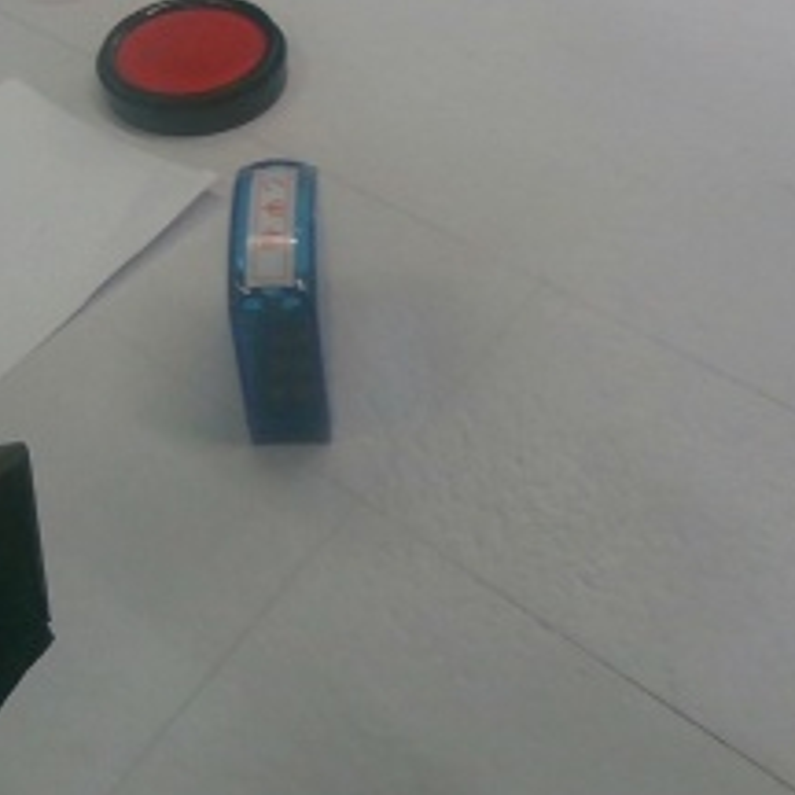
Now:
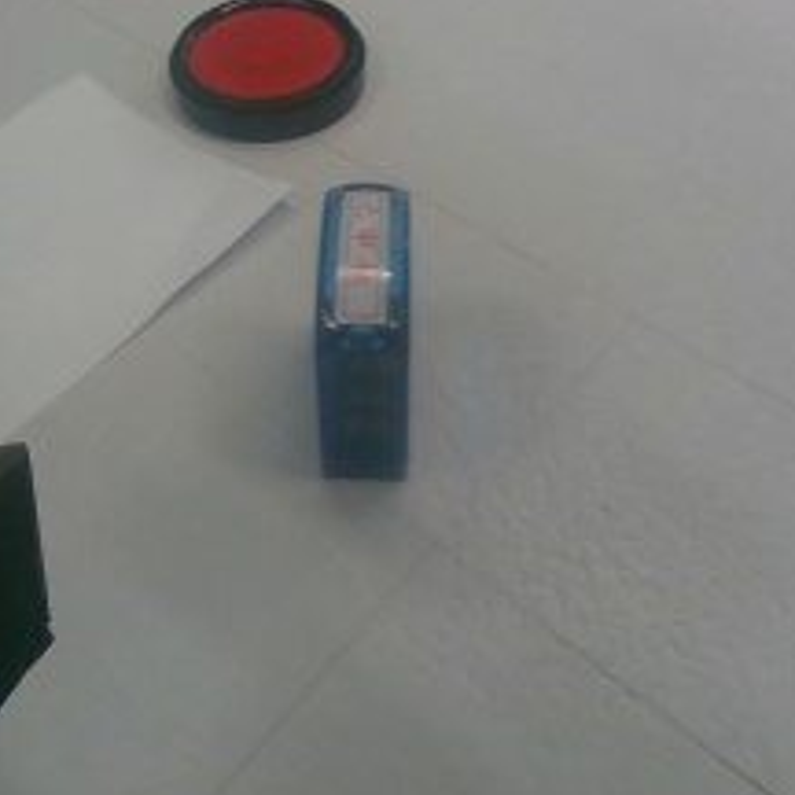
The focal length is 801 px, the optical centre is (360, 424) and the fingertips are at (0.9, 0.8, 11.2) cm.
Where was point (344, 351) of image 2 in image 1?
[256, 313]
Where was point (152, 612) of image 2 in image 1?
[89, 576]
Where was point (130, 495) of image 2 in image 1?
[65, 469]
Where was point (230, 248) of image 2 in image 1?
[158, 236]
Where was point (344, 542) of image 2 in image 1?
[271, 502]
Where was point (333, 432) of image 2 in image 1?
[256, 397]
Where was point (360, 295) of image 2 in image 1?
[268, 261]
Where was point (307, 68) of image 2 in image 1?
[230, 63]
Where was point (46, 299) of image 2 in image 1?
out of view
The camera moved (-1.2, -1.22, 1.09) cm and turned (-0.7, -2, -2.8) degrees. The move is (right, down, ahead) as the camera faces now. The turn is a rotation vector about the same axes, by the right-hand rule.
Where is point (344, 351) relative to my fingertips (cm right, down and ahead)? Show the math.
Match in image 1: (256, 313)
Lens distortion: small
Without the rotation = (256, 313) rotated by (0.7, 2, 2.8) degrees = (290, 299)
Disparity in x = 290 − 344 = -54 px
Pixels from centre = 290 − 360 = -70 px
Depth = (focal length × move right − pixels from centre × move ahead) / disparity = (801 × (-1.2) − (-70) × 1.09) / (-54) = (-961.2 − (-76.3)) / (-54) = -884.9 / (-54) = 16.4 cm
Right of the camera = (x − centre x) × depth / focal length = (344 − 360) × 16.4 / 801 = -0.3 cm
Down from the camera = (y − centre y) × depth / focal length = (351 − 424) × 16.4 / 801 = -1.5 cm
From the fingertips = (right, down, depth) − fingertips = (-0.3, -1.5, 16.4) − (0.9, 0.8, 11.2) = (-1.2, -2.3, 5.2) cm
Is that point where the fingertips would close? no
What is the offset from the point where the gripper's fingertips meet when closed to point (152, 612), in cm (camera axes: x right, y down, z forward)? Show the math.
Match in image 1: (89, 576)
Lens distortion: small
Without the rotation = (89, 576) rotated by (0.7, 2, 2.8) degrees = (114, 552)
Disparity in y = 552 − 612 = -60 px
Pixels from centre = 552 − 424 = 128 px
Depth = (focal length × move down − pixels from centre × move ahead) / disparity = (801 × (-1.22) − 128 × 1.09) / (-60) = (-977.22 − 139.52) / (-60) = -1116.74 / (-60) = 18.6 cm
Right of the camera = (x − centre x) × depth / focal length = (152 − 360) × 18.6 / 801 = -4.8 cm
Down from the camera = (y − centre y) × depth / focal length = (612 − 424) × 18.6 / 801 = 4.4 cm
From the fingertips = (right, down, depth) − fingertips = (-4.8, 4.4, 18.6) − (0.9, 0.8, 11.2) = (-5.7, 3.6, 7.4) cm
Is that point where the fingertips would close? no
